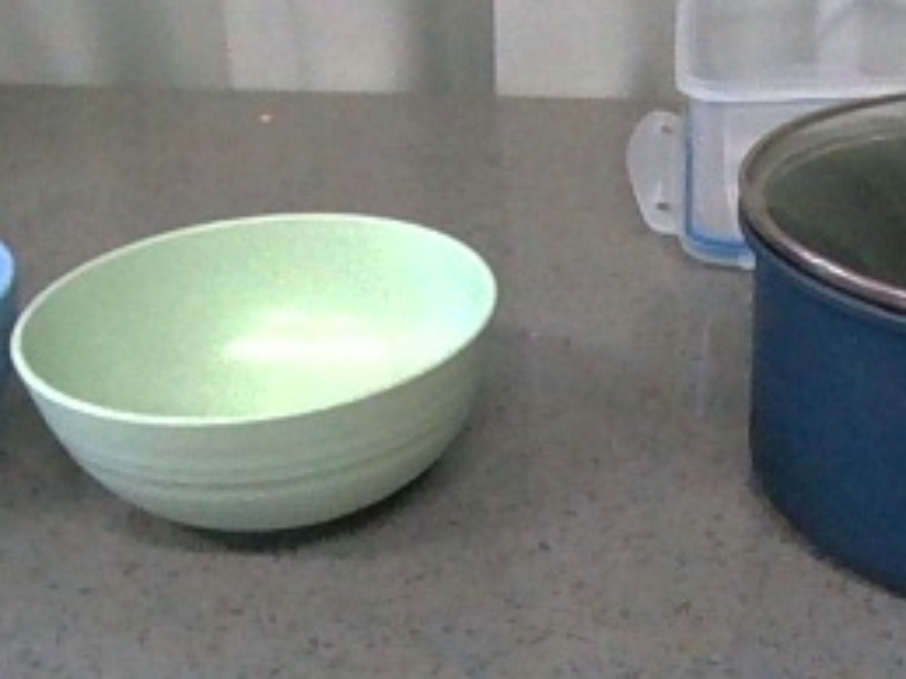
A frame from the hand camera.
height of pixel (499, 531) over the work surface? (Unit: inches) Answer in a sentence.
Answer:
It's 0.0in up.
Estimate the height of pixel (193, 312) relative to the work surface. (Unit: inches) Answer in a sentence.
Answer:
It's 1.4in up.
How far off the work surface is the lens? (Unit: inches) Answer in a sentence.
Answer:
It's 8.9in up.
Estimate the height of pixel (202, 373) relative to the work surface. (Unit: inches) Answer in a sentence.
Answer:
It's 0.8in up.
